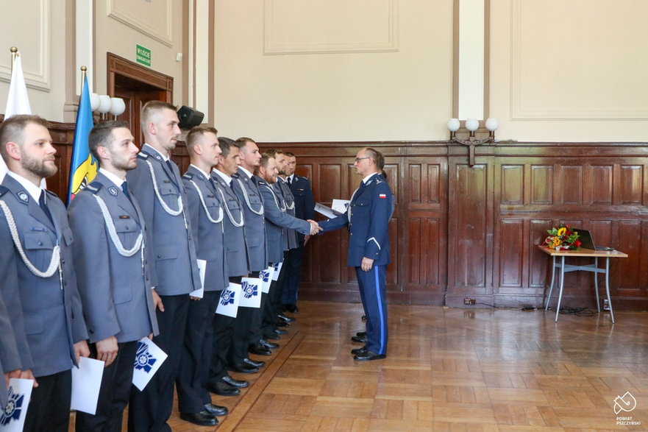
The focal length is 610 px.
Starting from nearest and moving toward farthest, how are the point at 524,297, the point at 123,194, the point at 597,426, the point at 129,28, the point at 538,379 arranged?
the point at 123,194 < the point at 597,426 < the point at 538,379 < the point at 129,28 < the point at 524,297

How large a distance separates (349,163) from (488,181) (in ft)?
5.54

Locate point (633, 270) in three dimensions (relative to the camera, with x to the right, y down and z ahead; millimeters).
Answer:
(3647, 641, 7148)

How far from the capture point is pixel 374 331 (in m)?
4.96

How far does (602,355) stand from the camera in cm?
508

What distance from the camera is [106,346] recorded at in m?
2.46

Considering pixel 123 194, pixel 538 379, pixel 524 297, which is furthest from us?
pixel 524 297

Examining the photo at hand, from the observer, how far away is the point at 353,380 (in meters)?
4.35

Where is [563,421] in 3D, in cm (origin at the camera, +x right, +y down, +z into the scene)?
(140, 120, 355)

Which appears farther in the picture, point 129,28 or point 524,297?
point 524,297

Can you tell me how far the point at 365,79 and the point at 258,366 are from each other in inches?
167

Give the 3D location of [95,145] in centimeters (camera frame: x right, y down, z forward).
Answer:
(-98, -30, 262)

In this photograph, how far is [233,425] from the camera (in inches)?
135

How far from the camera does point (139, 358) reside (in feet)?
9.27

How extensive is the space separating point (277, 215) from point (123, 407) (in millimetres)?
2540

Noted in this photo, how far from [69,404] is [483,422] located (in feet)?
7.57

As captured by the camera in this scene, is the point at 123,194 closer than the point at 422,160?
Yes

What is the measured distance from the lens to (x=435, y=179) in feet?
24.2

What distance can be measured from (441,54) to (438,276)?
271 cm

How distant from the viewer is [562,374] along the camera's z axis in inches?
177

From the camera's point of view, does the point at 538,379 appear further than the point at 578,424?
Yes

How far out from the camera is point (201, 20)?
25.2 feet

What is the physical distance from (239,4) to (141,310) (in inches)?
235
